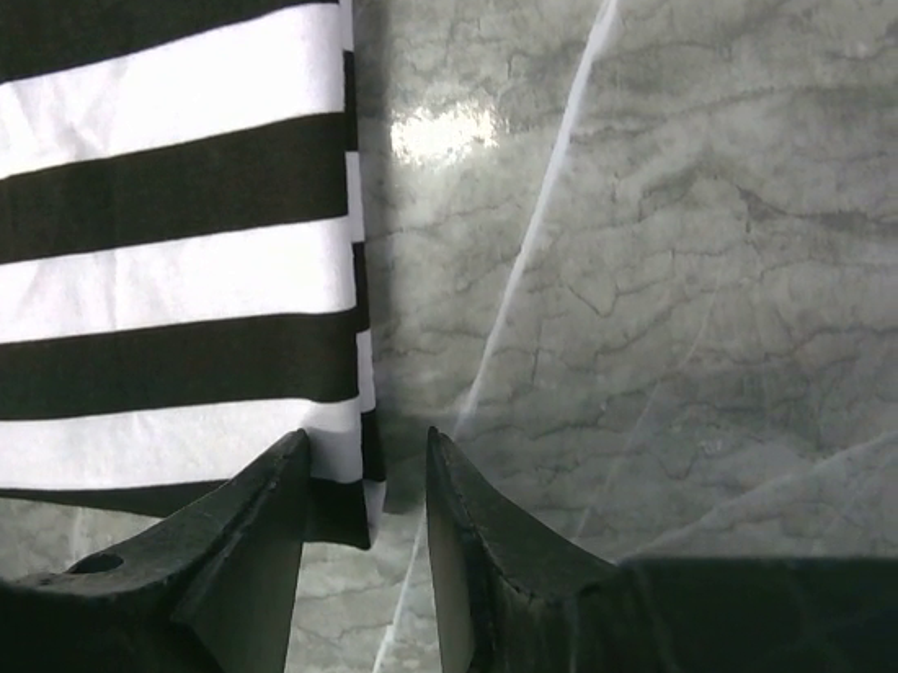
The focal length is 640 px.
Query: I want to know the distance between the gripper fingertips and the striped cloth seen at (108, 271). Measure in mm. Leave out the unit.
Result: 75
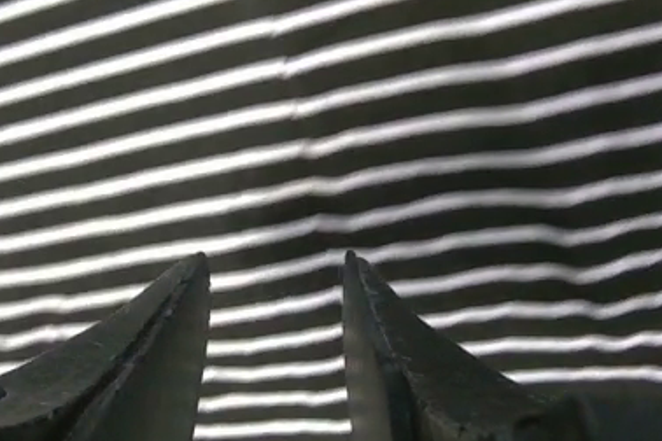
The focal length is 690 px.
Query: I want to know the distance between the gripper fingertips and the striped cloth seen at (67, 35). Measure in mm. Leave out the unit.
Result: 76
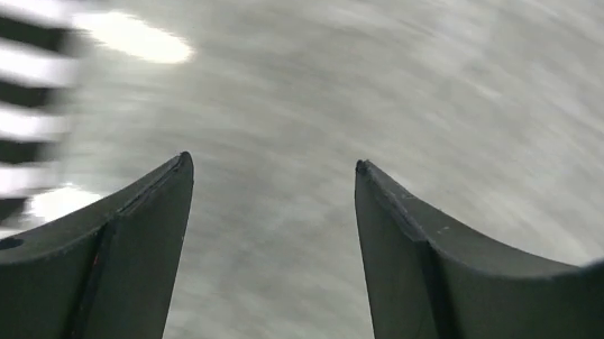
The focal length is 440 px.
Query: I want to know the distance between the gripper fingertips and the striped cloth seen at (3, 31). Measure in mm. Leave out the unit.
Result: 234
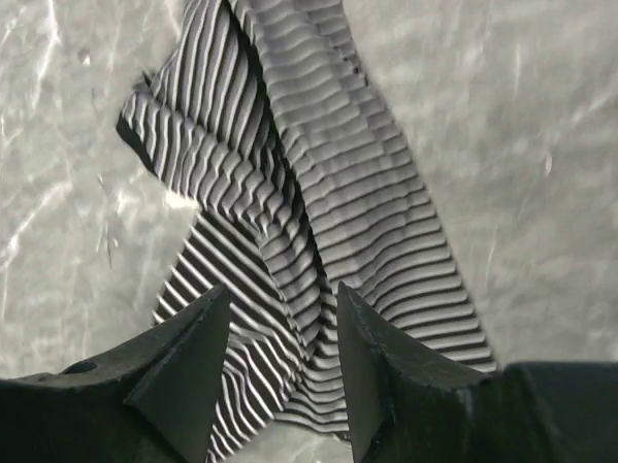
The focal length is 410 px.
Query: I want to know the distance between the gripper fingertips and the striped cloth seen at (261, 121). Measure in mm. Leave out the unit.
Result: 171
